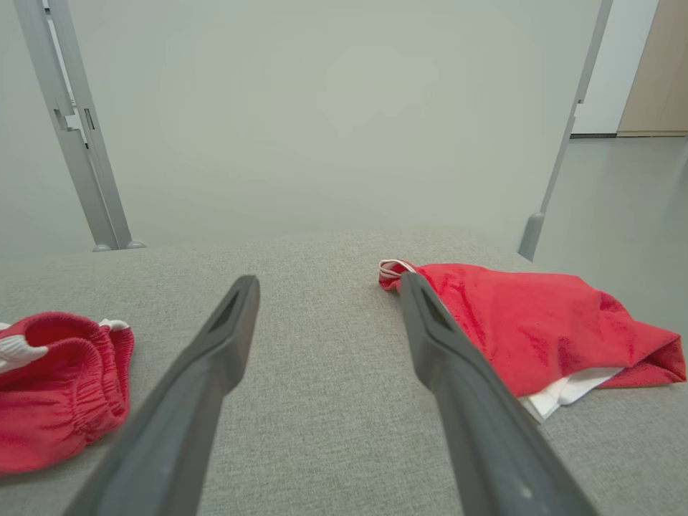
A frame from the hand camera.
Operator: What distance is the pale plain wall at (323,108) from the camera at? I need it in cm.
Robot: approx. 67.9 cm
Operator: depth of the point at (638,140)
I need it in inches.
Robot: approx. 144.2 in
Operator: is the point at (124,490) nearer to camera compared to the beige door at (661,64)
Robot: yep
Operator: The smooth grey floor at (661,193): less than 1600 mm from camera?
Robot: nope
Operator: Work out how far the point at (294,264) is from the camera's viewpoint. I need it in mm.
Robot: approx. 393 mm
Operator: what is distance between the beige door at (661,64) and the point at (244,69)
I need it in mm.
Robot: approx. 3964 mm
